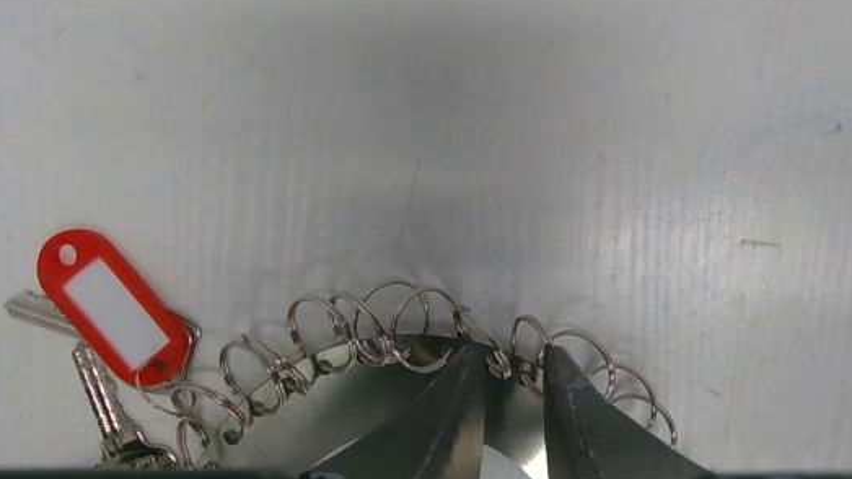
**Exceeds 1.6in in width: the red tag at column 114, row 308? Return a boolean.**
false

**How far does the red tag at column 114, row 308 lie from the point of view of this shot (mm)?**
Seen from the camera, the red tag at column 114, row 308 lies at a depth of 170mm.

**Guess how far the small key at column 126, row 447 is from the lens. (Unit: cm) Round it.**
The camera is separated from the small key at column 126, row 447 by 18cm.

